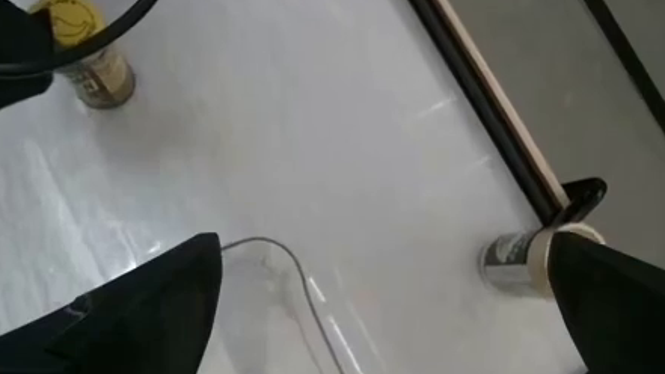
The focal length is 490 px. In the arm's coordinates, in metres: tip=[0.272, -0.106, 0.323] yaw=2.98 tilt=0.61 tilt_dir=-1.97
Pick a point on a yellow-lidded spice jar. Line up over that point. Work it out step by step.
Yellow-lidded spice jar: pixel (100, 74)
Spot straight below the gripper: (299, 284)
Error right in the image ≈ -0.157 m
Error up in the image ≈ 0.151 m
Image right, in the arm's axes = (cos(yaw), sin(yaw)) = (cos(2.98), sin(2.98)) = (-0.987, 0.161)
Image up, in the arm's axes = (-sin(yaw), cos(yaw)) = (-0.161, -0.987)
Move = error right × image right + error up × image up = -0.157 × (-0.987, 0.161) + 0.151 × (-0.161, -0.987) = (0.131, -0.174) m
Goal = tip + move = (0.272, -0.106) + (0.131, -0.174) = (0.403, -0.280) m
Distance to move = √(0.131² + (-0.174)²) = 0.218 m
Lined up before the move (within 0.02 m)? 0.218 ≥ 0.02, so no
